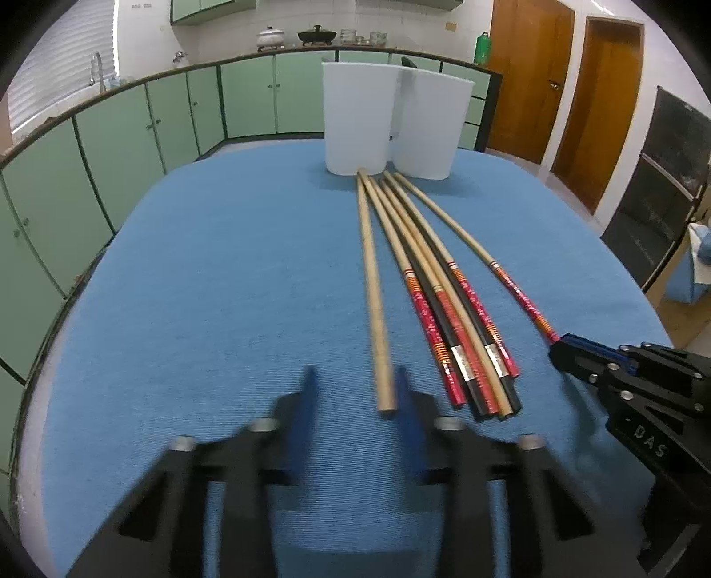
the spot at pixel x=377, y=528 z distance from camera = 3 in
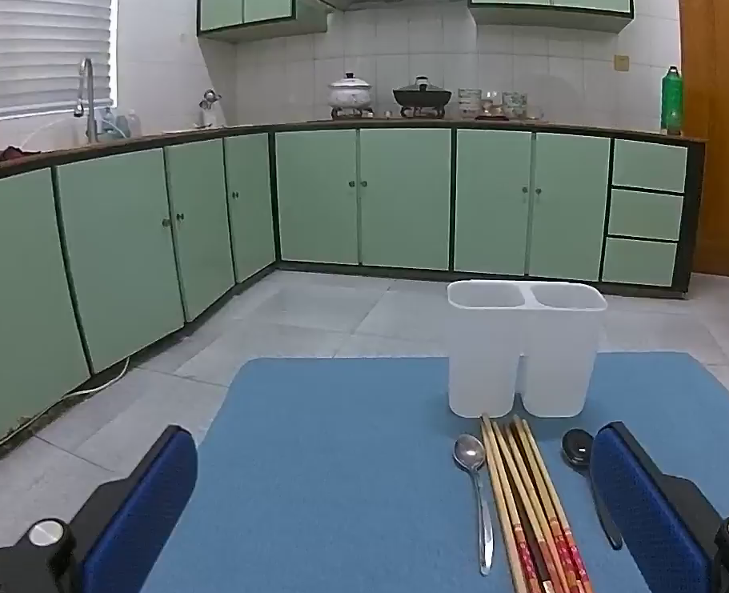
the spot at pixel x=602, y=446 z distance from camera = 4 in
